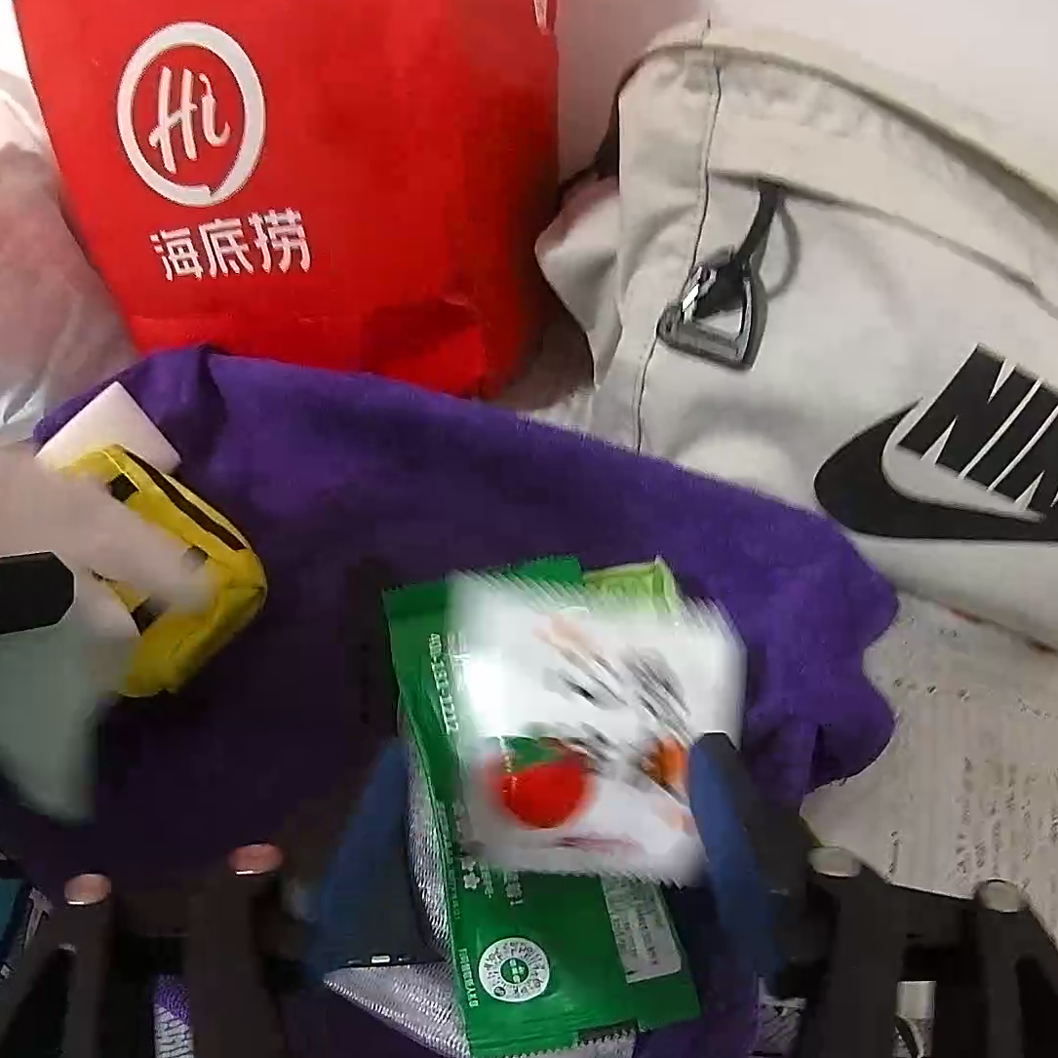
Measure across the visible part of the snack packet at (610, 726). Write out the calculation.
Actual size ≈ 7.0 cm
Endpoints: (457, 734), (740, 721)
Size in the image = √((740 − 457)² + (734 − 721)²) = 283 px
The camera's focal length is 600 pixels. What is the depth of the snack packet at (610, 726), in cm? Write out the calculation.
Depth = focal length × actual size / size in the image = 600 × 7.0 / 283 = 14.8 cm
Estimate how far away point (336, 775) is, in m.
0.16
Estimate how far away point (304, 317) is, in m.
0.22
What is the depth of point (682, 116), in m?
0.15
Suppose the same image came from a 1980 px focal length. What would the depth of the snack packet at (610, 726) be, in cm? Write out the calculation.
Depth = focal length × actual size / size in the image = 1980 × 7.0 / 283 = 49.0 cm
